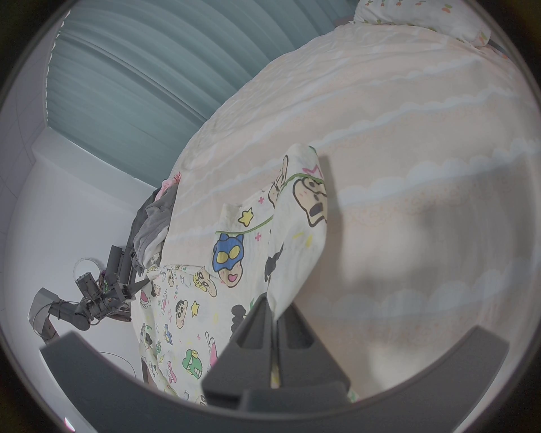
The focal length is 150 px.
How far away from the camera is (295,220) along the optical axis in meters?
0.09

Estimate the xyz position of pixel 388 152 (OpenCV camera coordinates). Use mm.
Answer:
(93, -51, 90)

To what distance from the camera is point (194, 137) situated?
948mm

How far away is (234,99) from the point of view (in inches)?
25.95

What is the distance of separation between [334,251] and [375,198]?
0.156ft

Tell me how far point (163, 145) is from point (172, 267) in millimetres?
1815

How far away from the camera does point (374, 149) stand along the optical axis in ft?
0.32

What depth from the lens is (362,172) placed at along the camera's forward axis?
10.0cm

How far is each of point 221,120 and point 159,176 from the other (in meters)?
1.94

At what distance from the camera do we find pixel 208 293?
0.504 ft

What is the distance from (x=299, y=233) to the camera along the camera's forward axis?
0.08 m

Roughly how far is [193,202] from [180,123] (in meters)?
1.42

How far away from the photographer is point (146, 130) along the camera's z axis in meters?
1.15

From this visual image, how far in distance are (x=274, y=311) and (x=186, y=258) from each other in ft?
0.73

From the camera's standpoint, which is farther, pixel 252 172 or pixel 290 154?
pixel 252 172

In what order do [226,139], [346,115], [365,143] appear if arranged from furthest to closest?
[226,139]
[346,115]
[365,143]

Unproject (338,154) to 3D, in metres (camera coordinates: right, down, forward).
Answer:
(0.062, -0.058, 0.121)

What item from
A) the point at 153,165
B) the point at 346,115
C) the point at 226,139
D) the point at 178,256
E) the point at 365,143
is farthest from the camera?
the point at 153,165

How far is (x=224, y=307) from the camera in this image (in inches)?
5.03

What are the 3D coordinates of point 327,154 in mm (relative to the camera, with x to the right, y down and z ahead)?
(55, -59, 128)

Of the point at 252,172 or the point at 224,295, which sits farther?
the point at 252,172

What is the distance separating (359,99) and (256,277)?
218 millimetres

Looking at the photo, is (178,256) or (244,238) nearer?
(244,238)
